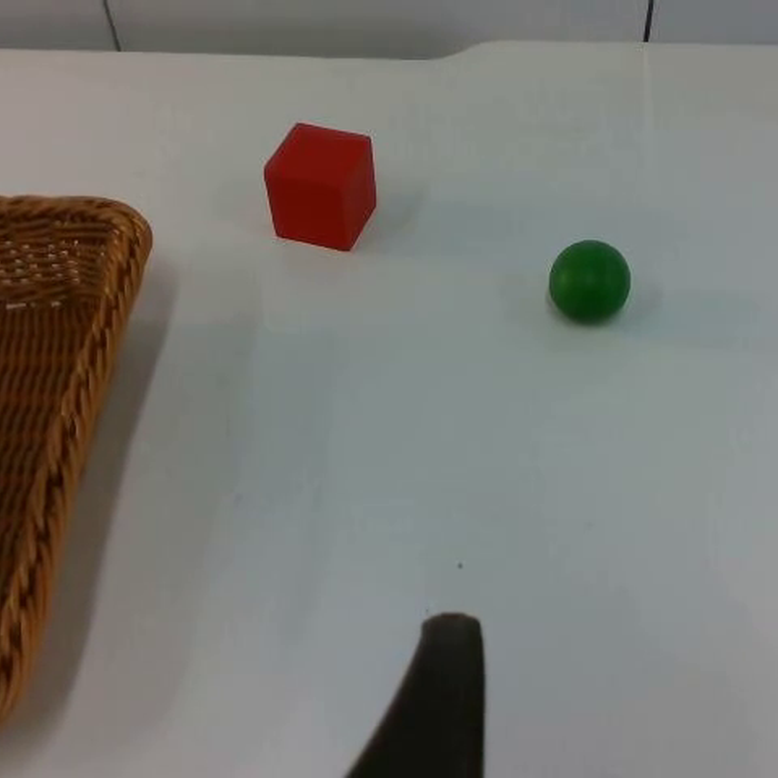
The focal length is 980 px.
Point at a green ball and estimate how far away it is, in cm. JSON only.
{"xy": [590, 281], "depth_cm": 51.3}
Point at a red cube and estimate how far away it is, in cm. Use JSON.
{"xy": [321, 185], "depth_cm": 54.8}
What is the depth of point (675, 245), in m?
0.578
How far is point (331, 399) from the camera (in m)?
0.506
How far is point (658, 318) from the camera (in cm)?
53.8
